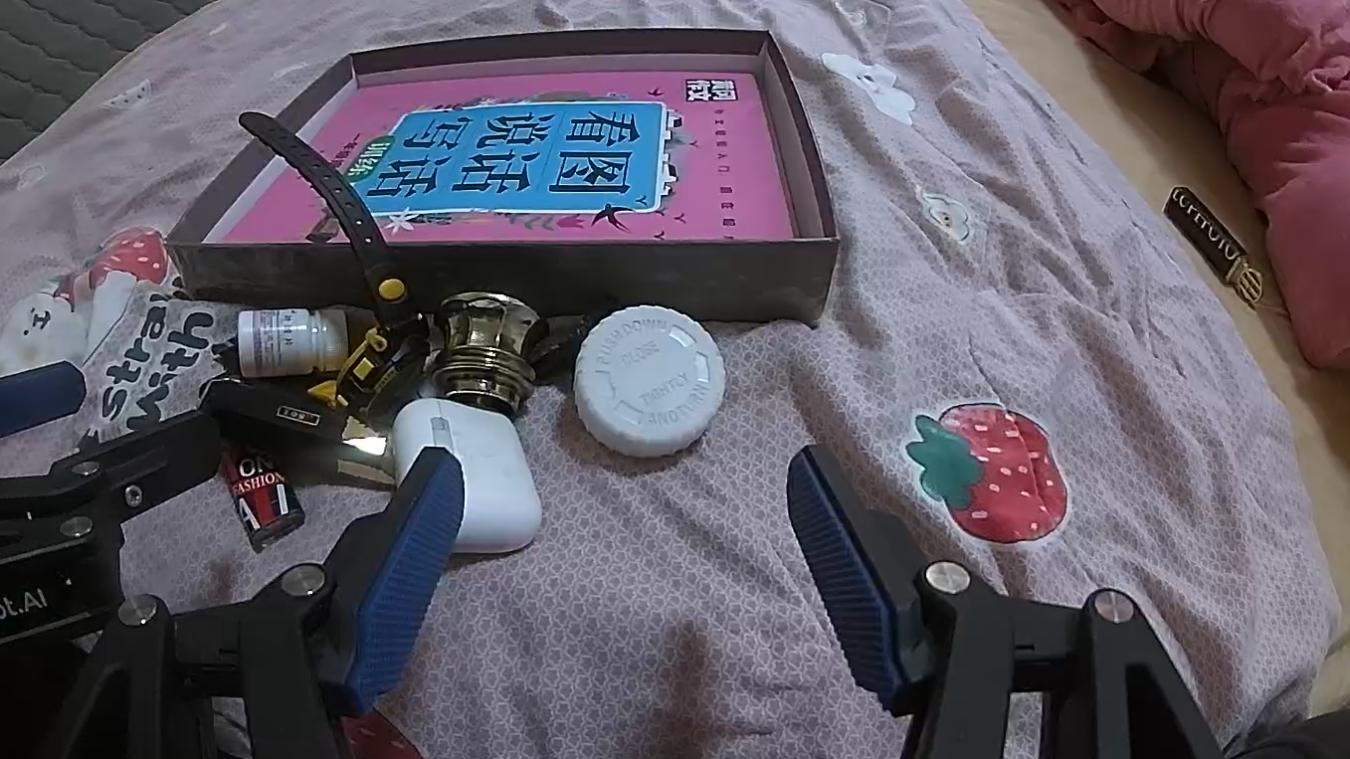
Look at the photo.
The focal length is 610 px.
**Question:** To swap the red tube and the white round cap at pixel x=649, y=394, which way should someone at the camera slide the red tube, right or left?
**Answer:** right

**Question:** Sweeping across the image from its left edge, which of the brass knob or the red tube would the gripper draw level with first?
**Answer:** the red tube

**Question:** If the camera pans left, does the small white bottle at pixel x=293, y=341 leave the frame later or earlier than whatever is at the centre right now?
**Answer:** later

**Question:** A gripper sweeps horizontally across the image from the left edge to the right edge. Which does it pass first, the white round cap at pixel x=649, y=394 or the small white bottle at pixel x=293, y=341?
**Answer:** the small white bottle

